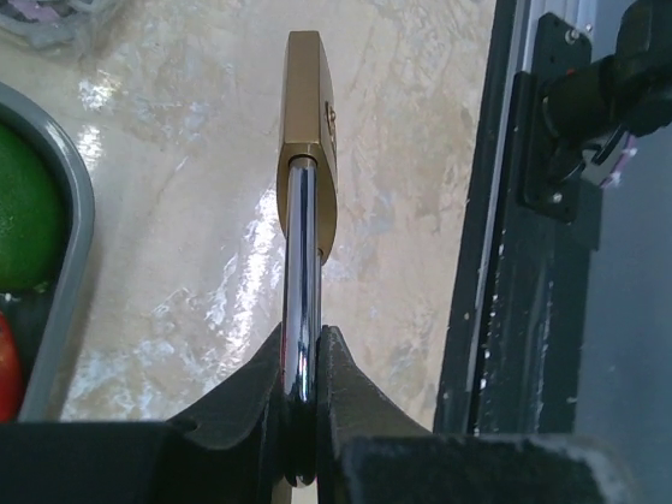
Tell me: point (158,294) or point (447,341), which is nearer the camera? point (158,294)
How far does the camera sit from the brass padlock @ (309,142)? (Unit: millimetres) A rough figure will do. approx. 110 mm
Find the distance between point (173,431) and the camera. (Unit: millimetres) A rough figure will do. approx. 40 mm
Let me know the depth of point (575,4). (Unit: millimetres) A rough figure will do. approx. 481 mm
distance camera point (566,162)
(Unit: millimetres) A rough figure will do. approx. 431 mm
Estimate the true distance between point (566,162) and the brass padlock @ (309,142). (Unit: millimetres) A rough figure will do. approx. 393 mm
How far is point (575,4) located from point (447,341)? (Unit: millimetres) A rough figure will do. approx. 378 mm
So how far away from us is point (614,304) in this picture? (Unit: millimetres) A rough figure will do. approx. 457 mm
